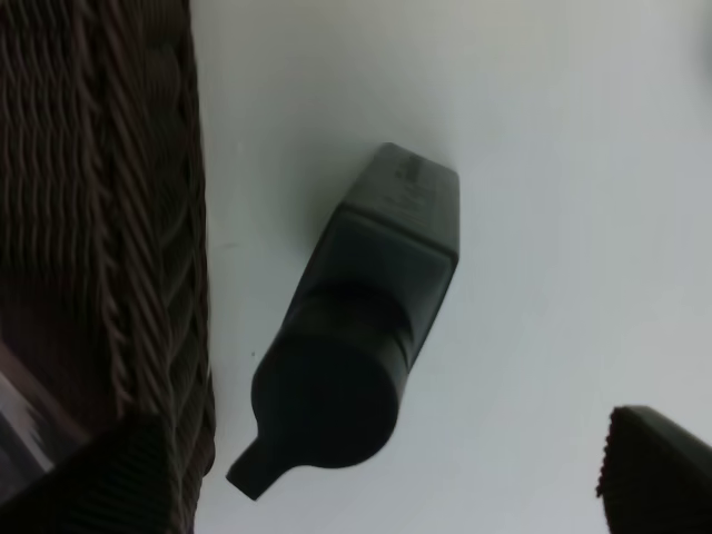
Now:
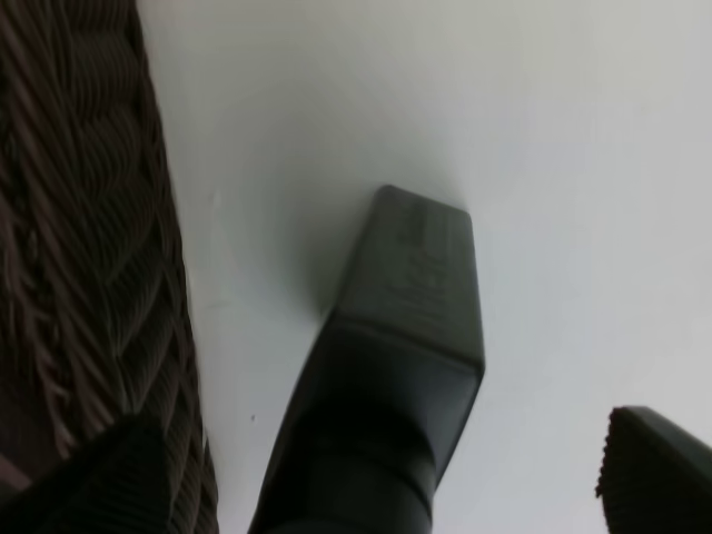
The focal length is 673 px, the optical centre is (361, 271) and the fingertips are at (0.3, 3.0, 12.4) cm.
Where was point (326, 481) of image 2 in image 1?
[327, 318]
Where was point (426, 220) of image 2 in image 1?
[420, 168]
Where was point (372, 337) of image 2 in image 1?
[370, 226]
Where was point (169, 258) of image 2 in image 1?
[194, 194]
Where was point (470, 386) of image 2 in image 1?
[445, 272]
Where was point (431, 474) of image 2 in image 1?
[408, 345]
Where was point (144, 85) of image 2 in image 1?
[187, 36]
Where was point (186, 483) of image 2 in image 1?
[190, 404]
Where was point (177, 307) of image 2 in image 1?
[197, 240]
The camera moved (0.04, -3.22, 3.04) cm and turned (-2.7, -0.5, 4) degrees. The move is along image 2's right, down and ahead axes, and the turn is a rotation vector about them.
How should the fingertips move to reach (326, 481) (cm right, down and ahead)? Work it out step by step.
In image 1: (327, 318)
Lens distortion: small
With the camera's turn undone = (327, 318) rotated by (2.7, 0.5, -4) degrees = (335, 288)
Shift in y = 288 - 481 = -193 px
Pixels from centre = 288 - 271 = 17 px
Depth = (focal length * move down - pixels from centre * move ahead) / shift = (673 * (-3.22) - 17 * 3.04) / (-193) = (-2167.06 - 51.68) / (-193) = -2218.74 / (-193) = 11.5 cm
Right of the camera = (x - centre x) * depth / focal length = (326 - 361) * 11.5 / 673 = -0.6 cm
Down from the camera = (y - centre y) * depth / focal length = (481 - 271) * 11.5 / 673 = 3.6 cm
From the fingertips = (right, down, depth) - fingertips = (-0.6, 3.6, 11.5) - (0.3, 3.0, 12.4) = (-0.9, 0.6, -0.9) cm
Between the fingers? yes
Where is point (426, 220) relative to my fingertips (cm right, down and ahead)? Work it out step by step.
In image 1: (420, 168)
Lens distortion: small
With the camera's turn undone = (420, 168) rotated by (2.7, 0.5, -4) degrees = (418, 131)
Shift in y = 131 - 220 = -89 px
Pixels from centre = 131 - 271 = -140 px
Depth = (focal length * move down - pixels from centre * move ahead) / shift = (673 * (-3.22) - (-140) * 3.04) / (-89) = (-2167.06 - (-425.6)) / (-89) = -1741.46 / (-89) = 19.6 cm
Right of the camera = (x - centre x) * depth / focal length = (426 - 361) * 19.6 / 673 = 1.9 cm
Down from the camera = (y - centre y) * depth / focal length = (220 - 271) * 19.6 / 673 = -1.5 cm
From the fingertips = (right, down, depth) - fingertips = (1.9, -1.5, 19.6) - (0.3, 3.0, 12.4) = (1.6, -4.5, 7.2) cm
Between the fingers? no
